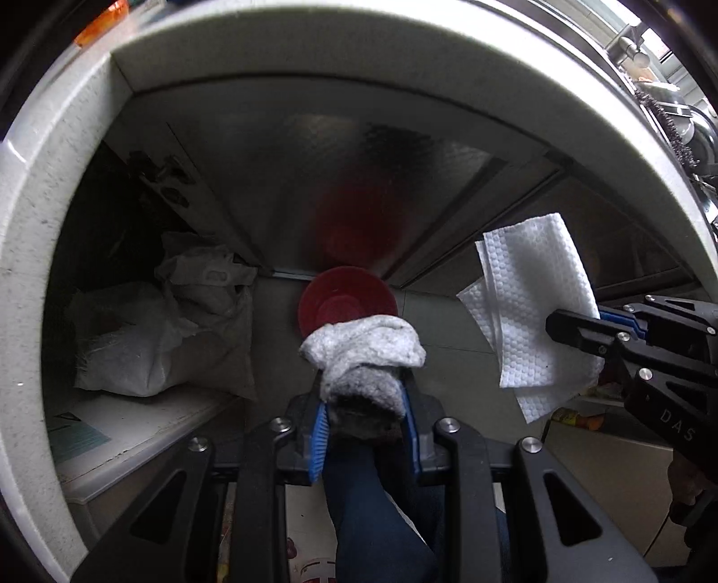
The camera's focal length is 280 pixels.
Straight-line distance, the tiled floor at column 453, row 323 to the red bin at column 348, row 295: 36 centimeters.
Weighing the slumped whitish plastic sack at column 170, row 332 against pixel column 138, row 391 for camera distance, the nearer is pixel column 138, row 391.
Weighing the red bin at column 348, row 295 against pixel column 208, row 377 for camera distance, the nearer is pixel column 208, row 377.
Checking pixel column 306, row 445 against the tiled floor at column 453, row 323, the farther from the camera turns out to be the tiled floor at column 453, row 323.
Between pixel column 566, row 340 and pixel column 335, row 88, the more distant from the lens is pixel column 335, row 88.
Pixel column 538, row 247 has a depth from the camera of 12 centimeters.
